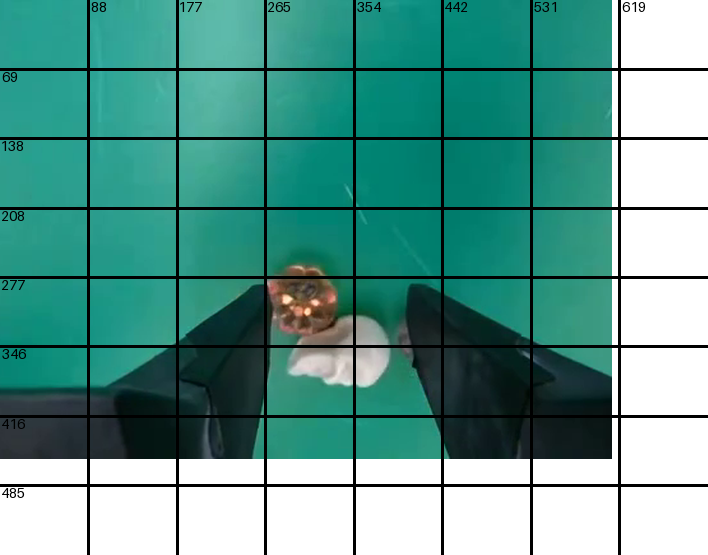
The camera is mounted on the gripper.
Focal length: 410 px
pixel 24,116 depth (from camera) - 12.2 cm
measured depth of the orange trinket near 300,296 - 13.1 cm
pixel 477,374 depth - 7.1 cm
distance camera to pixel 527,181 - 13.0 cm
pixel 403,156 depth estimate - 12.7 cm
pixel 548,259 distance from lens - 13.7 cm
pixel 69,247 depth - 13.4 cm
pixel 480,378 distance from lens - 7.0 cm
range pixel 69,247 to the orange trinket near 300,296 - 7.7 cm
